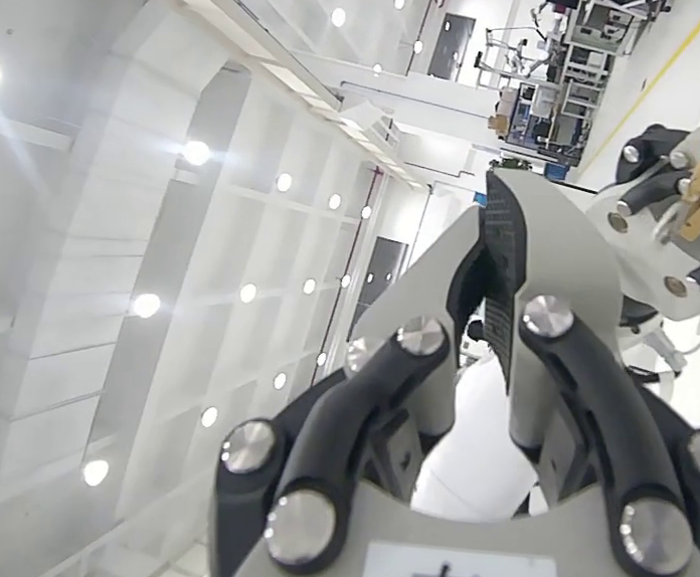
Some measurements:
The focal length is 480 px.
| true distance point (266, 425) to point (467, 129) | 16.8 ft. |
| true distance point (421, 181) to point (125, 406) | 14.0 ft. |
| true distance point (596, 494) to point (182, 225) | 14.7 ft. |
